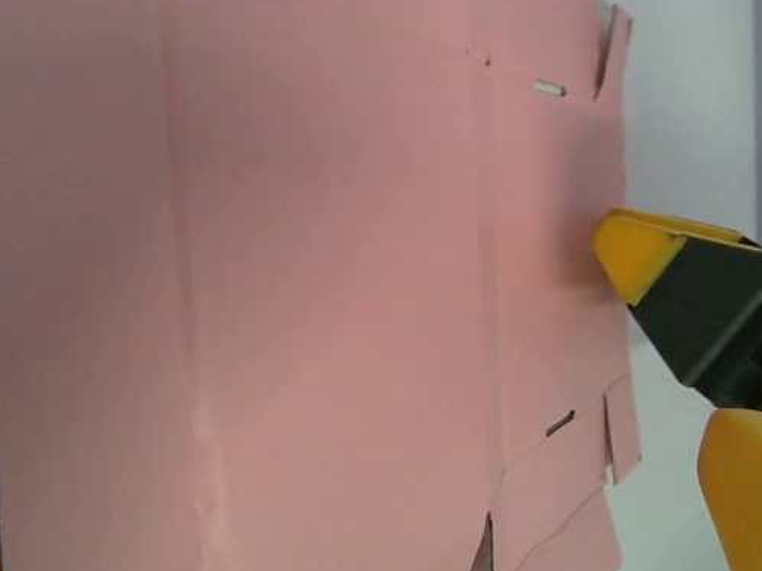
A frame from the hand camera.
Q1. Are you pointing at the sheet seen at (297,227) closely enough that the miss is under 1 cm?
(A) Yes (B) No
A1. (B)

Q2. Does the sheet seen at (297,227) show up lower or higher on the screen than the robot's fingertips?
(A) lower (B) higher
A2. (B)

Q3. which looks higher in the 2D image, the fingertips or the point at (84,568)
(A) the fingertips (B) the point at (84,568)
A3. (A)

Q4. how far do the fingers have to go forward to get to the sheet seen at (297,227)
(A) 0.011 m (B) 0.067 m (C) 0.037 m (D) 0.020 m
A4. (B)

